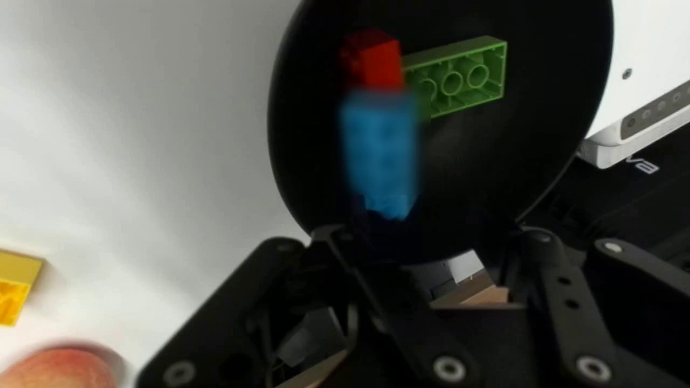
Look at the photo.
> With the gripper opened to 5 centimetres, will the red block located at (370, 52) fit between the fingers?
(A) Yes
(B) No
A
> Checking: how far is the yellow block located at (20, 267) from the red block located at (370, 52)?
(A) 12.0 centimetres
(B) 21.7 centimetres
B
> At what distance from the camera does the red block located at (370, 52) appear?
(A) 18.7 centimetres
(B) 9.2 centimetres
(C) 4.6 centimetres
A
